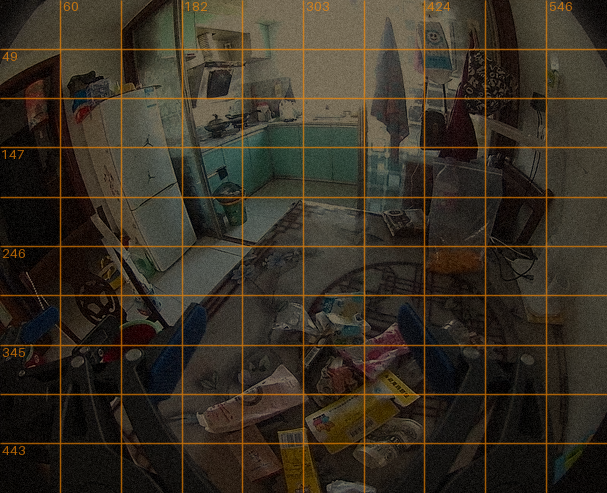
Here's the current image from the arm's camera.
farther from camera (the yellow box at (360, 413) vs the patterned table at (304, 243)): The patterned table.
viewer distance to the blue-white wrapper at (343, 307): 398mm.
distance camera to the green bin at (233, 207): 2101mm.
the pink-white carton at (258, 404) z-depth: 265mm.
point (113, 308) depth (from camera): 613mm.
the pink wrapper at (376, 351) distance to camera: 323mm.
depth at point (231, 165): 2318mm.
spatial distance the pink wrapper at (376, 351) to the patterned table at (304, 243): 376mm.
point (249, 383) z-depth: 335mm.
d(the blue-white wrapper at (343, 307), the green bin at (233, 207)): 1891mm.
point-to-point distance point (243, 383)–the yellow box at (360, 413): 203mm.
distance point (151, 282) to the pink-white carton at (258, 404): 1800mm.
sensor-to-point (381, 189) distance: 1217mm.
